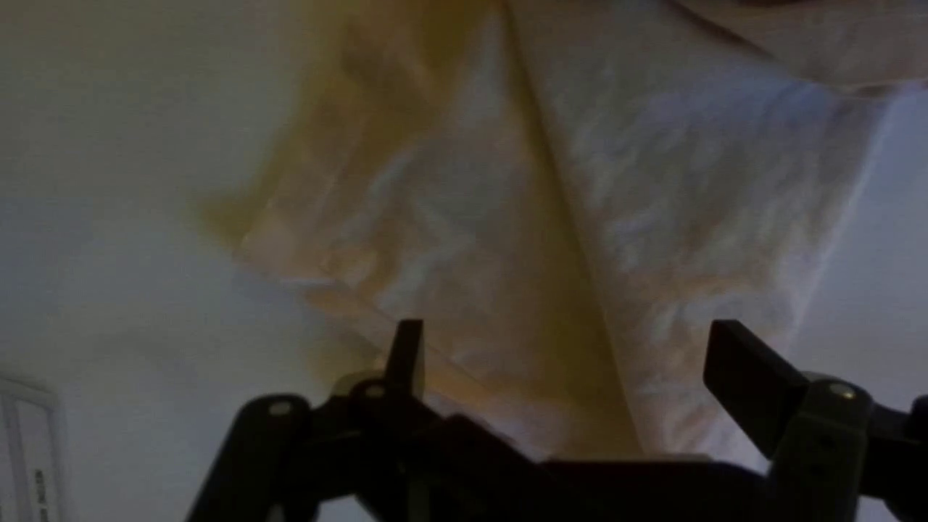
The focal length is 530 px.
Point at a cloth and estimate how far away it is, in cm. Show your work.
Pixel: (471, 239)
Opposite edges: (218, 230), (836, 230)
Size in pixels = 836 − 218 = 618 px
Physical size ≈ 24.1 cm
Distance = focal length × physical size / size in pixels = 530 × 24.1 / 618 = 20.7 cm
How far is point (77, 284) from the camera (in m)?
0.253
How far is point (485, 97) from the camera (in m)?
0.191
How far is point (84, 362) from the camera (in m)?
0.270
